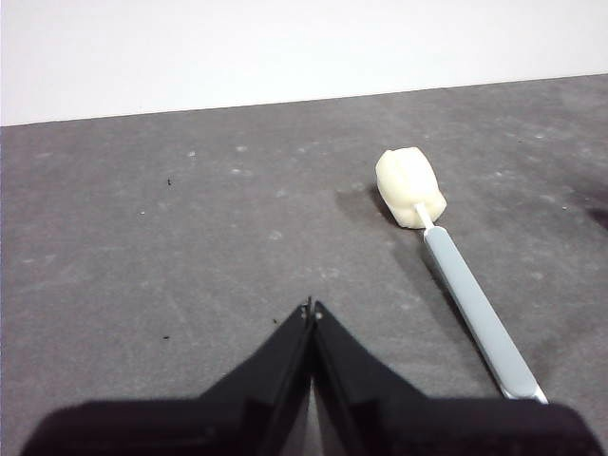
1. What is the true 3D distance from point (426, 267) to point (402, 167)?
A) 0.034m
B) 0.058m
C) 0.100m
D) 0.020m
C
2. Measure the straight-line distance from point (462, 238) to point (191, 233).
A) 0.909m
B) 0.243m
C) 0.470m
B
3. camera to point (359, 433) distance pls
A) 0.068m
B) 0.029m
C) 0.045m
A
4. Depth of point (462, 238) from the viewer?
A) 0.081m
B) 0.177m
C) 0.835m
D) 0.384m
D
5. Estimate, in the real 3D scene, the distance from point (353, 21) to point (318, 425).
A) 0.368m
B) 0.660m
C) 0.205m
B
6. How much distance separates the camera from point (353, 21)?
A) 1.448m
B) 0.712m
B
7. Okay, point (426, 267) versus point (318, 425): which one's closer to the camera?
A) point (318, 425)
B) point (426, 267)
A
